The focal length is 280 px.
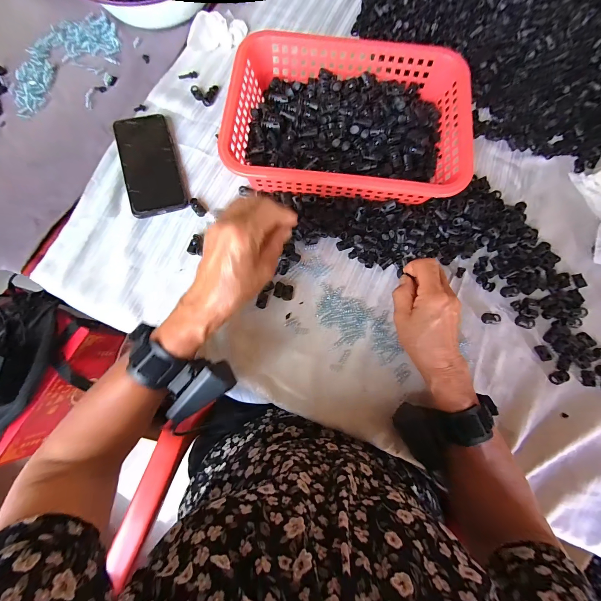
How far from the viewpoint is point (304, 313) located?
0.368 m

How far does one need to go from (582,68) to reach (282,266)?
50.8 centimetres

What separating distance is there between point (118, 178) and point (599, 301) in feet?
2.206

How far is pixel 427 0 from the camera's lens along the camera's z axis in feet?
1.416

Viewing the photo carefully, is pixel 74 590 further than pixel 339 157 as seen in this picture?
No

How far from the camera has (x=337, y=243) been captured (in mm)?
383

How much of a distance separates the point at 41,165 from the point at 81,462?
1.372 feet

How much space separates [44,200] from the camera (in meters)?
0.396

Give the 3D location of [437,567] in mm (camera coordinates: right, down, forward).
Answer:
(91, 177, 187)

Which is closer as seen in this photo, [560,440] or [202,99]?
[560,440]

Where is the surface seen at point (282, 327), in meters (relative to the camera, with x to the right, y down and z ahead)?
(-0.023, 0.034, 0.362)

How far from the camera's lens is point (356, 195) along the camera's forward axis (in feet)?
1.232

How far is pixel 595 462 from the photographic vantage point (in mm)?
336

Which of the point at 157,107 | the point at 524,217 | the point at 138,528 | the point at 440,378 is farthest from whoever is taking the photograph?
the point at 157,107

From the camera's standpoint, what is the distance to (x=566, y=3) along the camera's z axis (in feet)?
1.275

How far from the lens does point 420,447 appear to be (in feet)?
1.027

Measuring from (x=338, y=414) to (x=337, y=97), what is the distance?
1.329 feet

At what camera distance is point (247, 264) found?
236mm

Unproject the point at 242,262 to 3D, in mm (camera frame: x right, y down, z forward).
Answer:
(-48, -32, 233)

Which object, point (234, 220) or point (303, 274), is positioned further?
point (303, 274)

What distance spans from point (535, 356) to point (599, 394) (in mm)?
85

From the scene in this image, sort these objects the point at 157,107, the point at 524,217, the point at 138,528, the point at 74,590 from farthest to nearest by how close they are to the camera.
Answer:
the point at 157,107 → the point at 524,217 → the point at 138,528 → the point at 74,590

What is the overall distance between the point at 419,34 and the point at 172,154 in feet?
1.395
